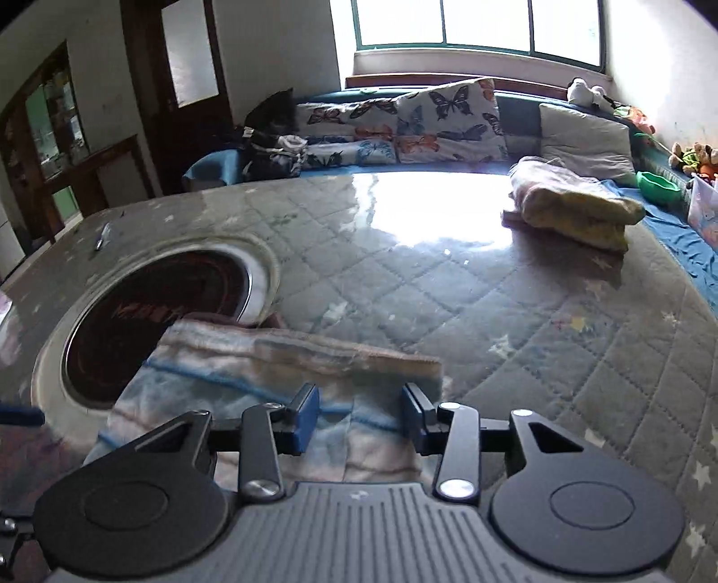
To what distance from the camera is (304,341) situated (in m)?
0.207

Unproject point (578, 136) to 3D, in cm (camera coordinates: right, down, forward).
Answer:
(127.8, -102.4, 143.8)

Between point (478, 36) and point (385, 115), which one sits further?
point (478, 36)

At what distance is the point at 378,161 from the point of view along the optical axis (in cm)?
164.7

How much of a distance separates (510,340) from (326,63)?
228.1 centimetres

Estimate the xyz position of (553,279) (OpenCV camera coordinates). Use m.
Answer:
(0.190, -0.032, 0.287)

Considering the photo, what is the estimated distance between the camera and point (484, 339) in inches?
9.50

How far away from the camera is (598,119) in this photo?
4.455 feet

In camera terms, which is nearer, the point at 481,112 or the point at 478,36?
the point at 481,112

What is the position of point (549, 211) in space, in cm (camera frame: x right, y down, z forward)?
(22.2, -11.7, 33.3)

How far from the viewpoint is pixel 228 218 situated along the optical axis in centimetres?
47.0

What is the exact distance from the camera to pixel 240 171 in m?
1.548

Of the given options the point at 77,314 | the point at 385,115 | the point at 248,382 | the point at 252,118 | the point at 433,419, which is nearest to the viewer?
the point at 433,419

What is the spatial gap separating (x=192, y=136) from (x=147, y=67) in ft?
2.909

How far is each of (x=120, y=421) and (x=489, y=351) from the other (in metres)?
0.270

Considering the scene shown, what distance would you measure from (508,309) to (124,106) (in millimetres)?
3356

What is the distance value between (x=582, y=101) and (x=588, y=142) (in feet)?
1.163

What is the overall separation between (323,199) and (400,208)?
0.406 feet

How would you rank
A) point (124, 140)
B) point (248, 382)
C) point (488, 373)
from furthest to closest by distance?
point (124, 140) → point (488, 373) → point (248, 382)

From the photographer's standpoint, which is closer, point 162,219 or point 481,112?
point 162,219

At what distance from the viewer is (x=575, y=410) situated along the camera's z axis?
0.183 metres

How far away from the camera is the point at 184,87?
2180mm

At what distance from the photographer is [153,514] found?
41 millimetres
